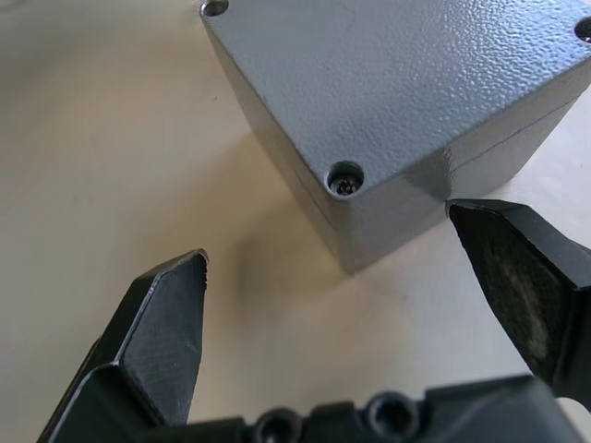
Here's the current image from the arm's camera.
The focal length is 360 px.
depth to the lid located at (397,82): 3 inches
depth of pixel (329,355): 4 inches
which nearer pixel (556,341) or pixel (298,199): pixel (556,341)
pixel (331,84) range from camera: 3 inches
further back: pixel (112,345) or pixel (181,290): pixel (181,290)
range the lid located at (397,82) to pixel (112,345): 3 inches
